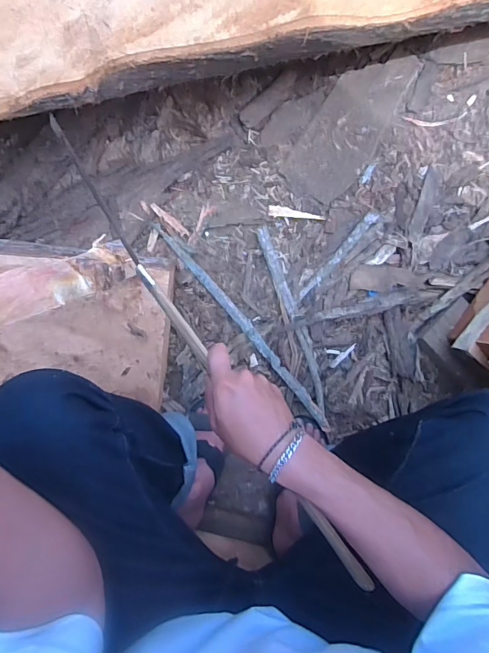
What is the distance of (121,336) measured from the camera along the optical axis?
2.396ft

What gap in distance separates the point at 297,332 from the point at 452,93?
0.60 m

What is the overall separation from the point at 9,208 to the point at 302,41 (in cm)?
63.1

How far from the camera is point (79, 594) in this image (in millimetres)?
350

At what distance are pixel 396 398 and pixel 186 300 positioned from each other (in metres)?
0.51

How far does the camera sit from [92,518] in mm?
389

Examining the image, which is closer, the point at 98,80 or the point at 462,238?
the point at 98,80

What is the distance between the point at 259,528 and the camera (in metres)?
0.84

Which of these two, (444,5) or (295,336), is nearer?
(444,5)

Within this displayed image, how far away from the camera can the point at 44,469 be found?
0.36 m

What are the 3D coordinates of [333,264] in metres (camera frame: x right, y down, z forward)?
(0.192, -0.133, 0.932)

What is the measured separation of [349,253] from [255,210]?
220 mm

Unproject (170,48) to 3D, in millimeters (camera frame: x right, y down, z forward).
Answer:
(-109, -410, 638)

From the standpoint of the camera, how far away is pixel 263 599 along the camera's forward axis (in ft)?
1.72

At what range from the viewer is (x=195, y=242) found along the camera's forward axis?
914 mm

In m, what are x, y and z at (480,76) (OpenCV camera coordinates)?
(0.500, -0.530, 0.920)

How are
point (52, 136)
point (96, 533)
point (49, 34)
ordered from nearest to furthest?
point (96, 533), point (49, 34), point (52, 136)

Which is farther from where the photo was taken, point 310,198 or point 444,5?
point 310,198

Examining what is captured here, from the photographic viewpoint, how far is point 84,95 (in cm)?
65.3

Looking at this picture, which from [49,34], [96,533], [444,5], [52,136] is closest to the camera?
[96,533]

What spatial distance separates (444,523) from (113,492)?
0.35 metres

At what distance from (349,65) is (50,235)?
72.6 cm

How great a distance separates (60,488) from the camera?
371 millimetres
